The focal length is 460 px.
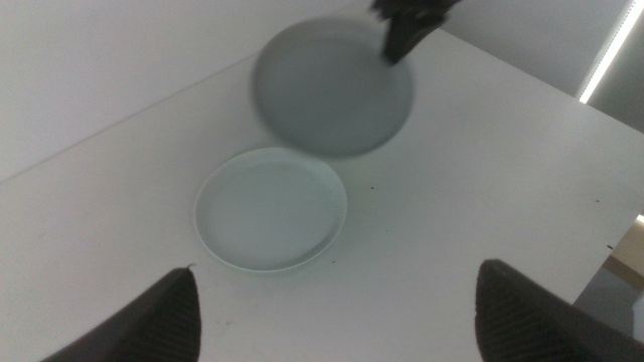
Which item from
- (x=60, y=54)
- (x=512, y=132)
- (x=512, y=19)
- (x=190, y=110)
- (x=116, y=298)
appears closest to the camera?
(x=116, y=298)

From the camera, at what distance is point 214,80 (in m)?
0.762

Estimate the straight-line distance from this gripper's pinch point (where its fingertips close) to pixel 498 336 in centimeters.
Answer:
4.0

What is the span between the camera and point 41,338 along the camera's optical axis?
47.8 cm

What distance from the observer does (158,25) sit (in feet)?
2.114

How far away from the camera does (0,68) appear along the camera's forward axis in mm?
528

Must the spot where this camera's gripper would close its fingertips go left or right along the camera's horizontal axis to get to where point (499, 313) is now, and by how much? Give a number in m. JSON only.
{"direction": "right", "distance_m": 0.036}

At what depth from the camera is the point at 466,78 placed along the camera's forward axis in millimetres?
750

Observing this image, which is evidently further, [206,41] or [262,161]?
[206,41]

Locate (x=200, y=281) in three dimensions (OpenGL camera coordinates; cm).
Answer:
(-13.8, -11.4, -52.2)

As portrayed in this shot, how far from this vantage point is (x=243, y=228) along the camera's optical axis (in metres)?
0.569

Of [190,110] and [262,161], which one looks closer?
[262,161]

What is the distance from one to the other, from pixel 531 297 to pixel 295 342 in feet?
1.361

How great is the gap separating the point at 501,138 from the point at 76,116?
1.971 ft

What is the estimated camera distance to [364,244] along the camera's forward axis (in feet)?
1.813

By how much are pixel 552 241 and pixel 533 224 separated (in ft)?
0.096

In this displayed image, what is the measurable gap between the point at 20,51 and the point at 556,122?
2.372 feet

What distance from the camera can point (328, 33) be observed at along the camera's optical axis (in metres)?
0.515

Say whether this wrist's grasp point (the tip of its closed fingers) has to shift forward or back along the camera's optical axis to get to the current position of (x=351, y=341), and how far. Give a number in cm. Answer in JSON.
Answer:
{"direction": "forward", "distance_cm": 35.8}

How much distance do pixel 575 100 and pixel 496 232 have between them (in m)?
0.309

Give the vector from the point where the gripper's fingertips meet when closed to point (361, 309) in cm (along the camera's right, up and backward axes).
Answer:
(4.0, -10.9, -38.1)

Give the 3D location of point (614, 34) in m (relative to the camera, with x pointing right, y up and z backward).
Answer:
(0.452, 0.227, -0.705)

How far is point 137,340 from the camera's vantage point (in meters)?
0.086

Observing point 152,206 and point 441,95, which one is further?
point 441,95

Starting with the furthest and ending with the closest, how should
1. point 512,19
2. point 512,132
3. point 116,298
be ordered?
point 512,19 → point 512,132 → point 116,298

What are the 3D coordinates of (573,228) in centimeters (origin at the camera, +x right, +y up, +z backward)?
(31.0, -5.9, -56.6)

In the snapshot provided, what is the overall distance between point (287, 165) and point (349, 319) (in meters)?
0.239
